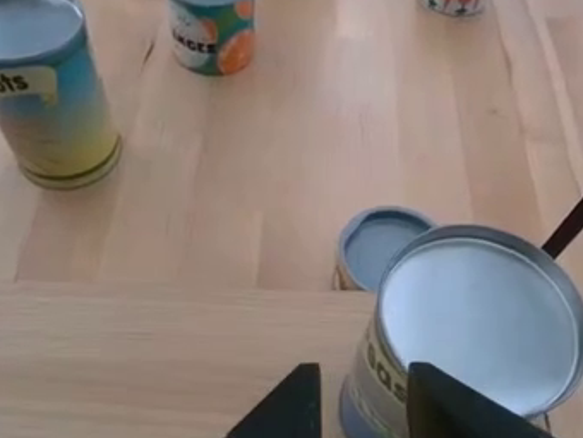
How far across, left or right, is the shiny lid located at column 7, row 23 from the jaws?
Left 17.3 cm.
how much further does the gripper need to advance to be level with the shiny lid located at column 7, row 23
22.6 cm.
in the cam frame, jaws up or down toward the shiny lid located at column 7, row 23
Up.
